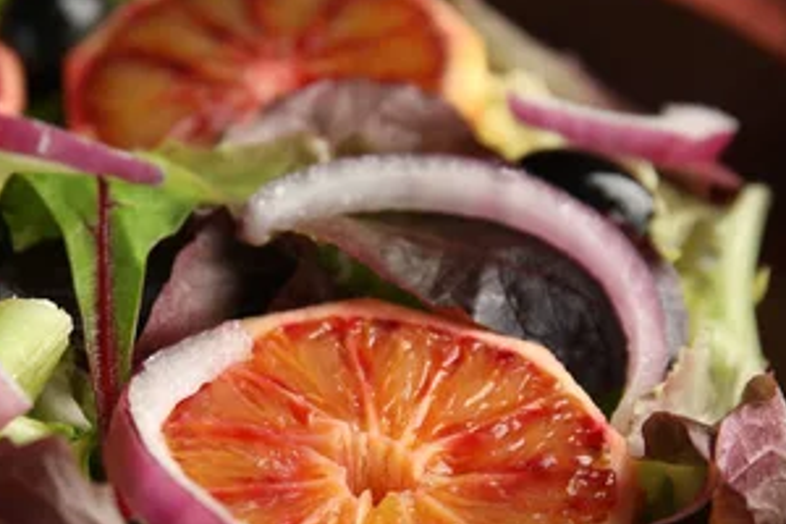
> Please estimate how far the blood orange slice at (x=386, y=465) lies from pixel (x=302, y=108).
9.0 centimeters
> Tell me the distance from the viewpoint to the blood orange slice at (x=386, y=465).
36.1 centimeters
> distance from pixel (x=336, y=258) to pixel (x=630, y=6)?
13.2 centimeters
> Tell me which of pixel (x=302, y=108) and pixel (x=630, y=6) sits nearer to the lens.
pixel (x=302, y=108)
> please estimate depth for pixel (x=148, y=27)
47.7 centimeters
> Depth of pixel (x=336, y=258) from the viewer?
39.9 centimeters
